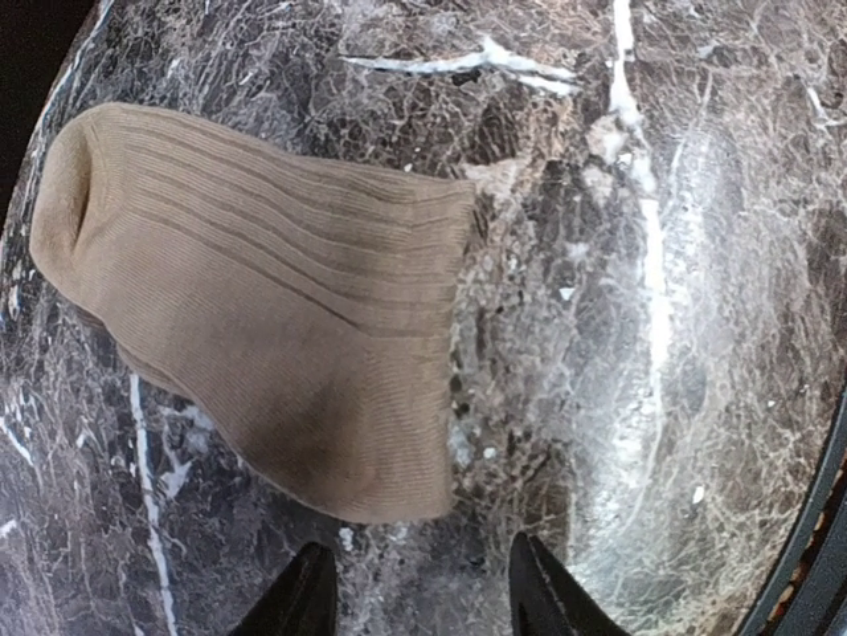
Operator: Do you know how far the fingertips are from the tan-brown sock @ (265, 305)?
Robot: 3.0 inches
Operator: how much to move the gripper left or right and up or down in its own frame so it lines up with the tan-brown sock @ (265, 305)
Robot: left: 1.7 inches; up: 1.5 inches
